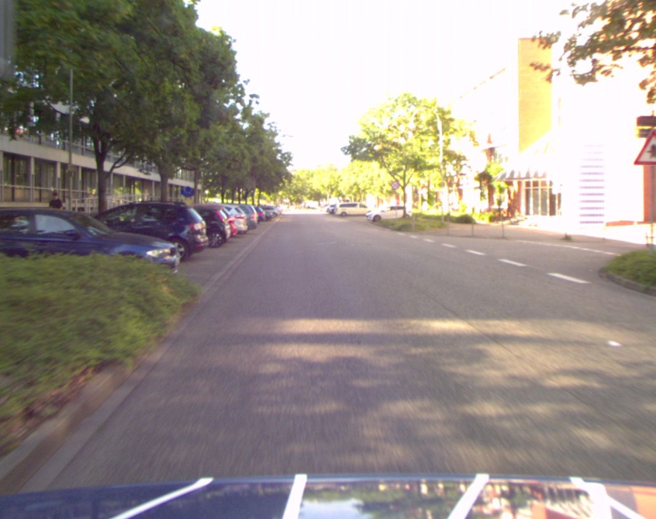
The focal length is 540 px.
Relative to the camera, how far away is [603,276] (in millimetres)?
13397

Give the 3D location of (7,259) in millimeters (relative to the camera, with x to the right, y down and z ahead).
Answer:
(-5629, -11, 9180)

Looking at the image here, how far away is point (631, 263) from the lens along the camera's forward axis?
12.4 metres

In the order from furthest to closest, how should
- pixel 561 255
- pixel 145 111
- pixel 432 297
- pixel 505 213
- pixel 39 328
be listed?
1. pixel 505 213
2. pixel 561 255
3. pixel 145 111
4. pixel 432 297
5. pixel 39 328

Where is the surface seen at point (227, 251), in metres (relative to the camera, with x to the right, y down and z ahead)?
(-3.48, -0.31, 18.45)

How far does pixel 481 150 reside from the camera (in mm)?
51957

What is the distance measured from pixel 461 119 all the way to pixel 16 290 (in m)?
47.3

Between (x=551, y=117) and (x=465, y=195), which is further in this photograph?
(x=465, y=195)

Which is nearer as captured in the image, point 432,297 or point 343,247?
point 432,297

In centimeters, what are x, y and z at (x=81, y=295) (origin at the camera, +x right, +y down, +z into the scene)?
(-293, 41, 631)

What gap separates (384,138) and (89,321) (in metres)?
34.8

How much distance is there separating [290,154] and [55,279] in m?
44.1

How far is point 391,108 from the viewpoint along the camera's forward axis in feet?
129

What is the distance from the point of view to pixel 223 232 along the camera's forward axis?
18.6 metres

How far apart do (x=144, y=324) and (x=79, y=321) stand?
906 mm

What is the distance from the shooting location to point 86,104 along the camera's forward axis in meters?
21.6

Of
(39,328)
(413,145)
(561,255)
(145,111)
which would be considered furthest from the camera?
(413,145)

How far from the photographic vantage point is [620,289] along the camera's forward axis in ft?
36.1

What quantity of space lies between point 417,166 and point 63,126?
24864 mm

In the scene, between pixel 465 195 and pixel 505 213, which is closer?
pixel 505 213

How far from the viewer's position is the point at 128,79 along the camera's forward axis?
47.8 ft

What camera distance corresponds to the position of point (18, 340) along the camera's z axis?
4850mm

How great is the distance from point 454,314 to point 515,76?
41.6 m
